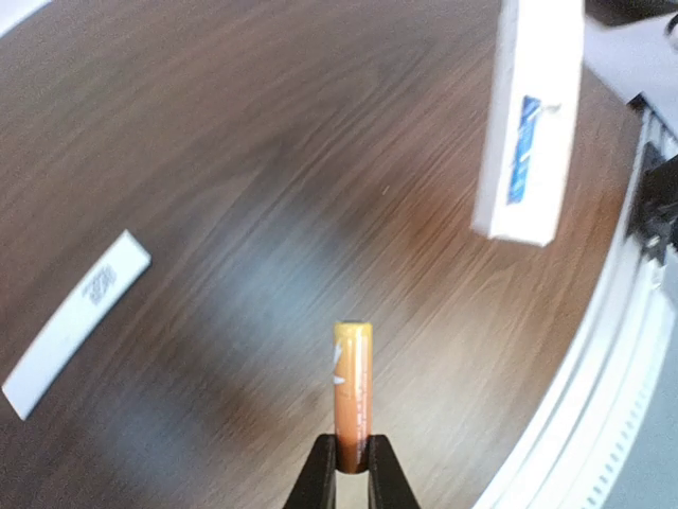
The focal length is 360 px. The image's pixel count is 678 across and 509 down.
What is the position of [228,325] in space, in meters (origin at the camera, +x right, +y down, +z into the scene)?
(-0.074, 0.037, 0.209)

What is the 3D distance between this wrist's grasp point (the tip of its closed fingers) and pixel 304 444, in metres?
0.121

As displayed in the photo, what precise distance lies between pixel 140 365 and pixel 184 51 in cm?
26.9

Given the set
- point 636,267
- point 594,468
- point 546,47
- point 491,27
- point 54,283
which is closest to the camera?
point 546,47

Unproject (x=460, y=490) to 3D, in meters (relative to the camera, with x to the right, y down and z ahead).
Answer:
(0.077, 0.154, 0.203)

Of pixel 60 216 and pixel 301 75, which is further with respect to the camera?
pixel 301 75

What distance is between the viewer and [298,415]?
0.660 ft

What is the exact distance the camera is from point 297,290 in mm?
223

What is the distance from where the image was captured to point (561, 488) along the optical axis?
0.212m

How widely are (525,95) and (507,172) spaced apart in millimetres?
31

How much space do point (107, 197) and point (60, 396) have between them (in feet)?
0.468

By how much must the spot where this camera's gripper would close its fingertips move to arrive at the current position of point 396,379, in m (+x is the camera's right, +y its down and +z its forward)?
(0.030, 0.020, 0.126)

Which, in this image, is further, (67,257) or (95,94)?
(95,94)

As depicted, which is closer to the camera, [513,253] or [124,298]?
[124,298]

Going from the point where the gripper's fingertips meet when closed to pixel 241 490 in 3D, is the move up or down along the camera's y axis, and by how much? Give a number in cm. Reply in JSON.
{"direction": "down", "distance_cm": 8.3}

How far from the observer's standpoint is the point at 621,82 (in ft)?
1.332

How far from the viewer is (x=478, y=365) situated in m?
0.231

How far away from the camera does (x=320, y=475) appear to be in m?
0.071

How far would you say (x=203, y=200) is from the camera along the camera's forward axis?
0.228 m

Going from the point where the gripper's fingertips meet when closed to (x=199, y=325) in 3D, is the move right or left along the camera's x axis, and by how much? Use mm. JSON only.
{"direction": "left", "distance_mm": 93}

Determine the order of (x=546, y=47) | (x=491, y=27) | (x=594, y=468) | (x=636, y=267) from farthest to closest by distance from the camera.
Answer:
1. (x=491, y=27)
2. (x=636, y=267)
3. (x=594, y=468)
4. (x=546, y=47)

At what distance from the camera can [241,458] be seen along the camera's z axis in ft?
0.614

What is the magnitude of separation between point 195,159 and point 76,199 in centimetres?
9.9

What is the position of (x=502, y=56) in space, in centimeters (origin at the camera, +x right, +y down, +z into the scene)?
(6.3, -8.5, 11.9)

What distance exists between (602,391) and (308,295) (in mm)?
262

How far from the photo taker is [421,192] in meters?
0.262

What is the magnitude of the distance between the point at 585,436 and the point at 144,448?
32.8 centimetres
